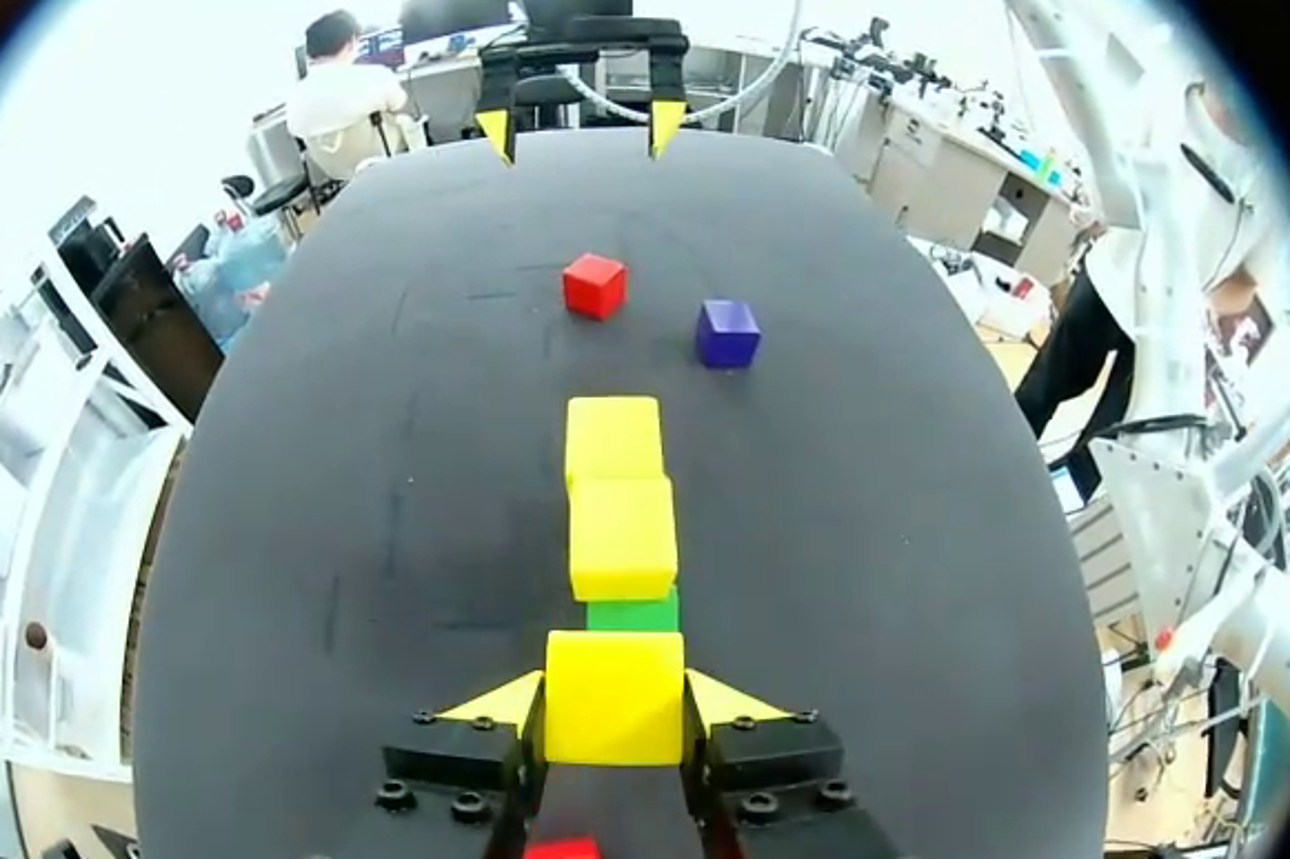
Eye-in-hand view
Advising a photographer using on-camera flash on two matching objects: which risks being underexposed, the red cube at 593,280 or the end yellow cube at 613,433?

The red cube.

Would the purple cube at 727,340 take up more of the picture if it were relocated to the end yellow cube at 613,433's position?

Yes.

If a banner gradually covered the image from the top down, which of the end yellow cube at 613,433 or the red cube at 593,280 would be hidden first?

The red cube.

